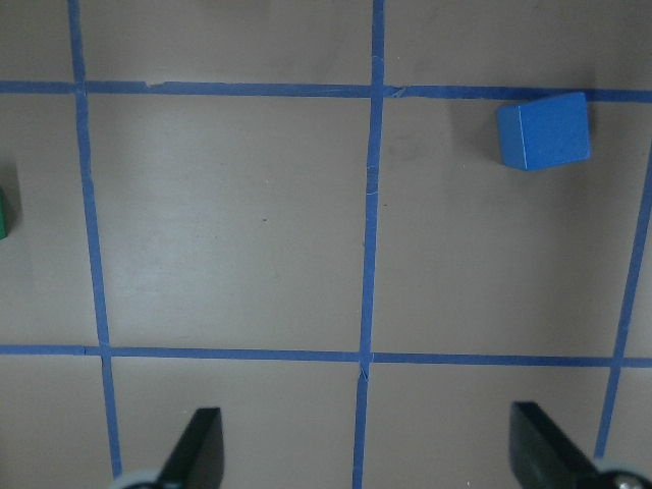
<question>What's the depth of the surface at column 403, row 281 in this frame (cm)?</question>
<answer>42.7 centimetres</answer>
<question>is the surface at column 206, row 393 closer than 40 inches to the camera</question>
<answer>yes</answer>
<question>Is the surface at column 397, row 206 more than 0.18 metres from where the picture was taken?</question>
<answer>yes</answer>
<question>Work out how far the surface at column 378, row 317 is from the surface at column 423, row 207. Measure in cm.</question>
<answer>10.9 centimetres</answer>
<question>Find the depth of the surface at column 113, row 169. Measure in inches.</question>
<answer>16.0 inches</answer>
